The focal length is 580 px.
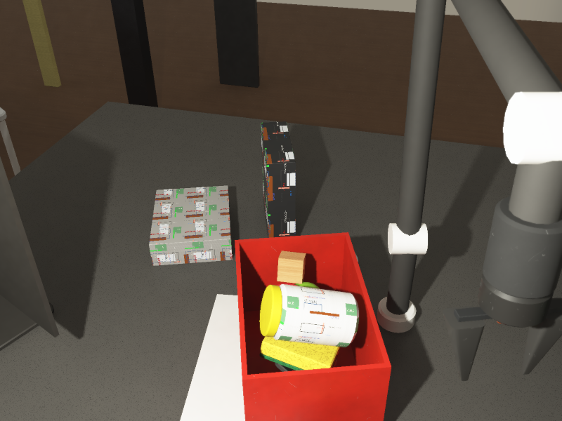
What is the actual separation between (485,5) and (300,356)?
0.536 meters

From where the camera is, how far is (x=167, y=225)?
1229 mm

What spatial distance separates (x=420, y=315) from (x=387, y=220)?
0.303 meters

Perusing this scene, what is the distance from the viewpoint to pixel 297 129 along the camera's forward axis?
5.621 feet

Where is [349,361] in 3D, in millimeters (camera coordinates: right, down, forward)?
(118, 260, 992)

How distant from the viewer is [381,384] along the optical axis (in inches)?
31.20

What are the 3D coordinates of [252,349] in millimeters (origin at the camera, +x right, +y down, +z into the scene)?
(-50, 245, 1017)

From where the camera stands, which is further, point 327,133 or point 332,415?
point 327,133

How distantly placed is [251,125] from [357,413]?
1085 millimetres

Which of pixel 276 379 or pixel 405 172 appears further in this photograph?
pixel 405 172

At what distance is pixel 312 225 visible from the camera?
4.331 feet

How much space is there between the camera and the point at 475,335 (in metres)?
0.501

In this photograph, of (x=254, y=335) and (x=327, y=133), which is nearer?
(x=254, y=335)

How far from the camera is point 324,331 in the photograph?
815mm

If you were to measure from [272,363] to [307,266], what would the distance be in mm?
182

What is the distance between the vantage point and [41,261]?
4.021ft

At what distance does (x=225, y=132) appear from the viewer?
1.700m
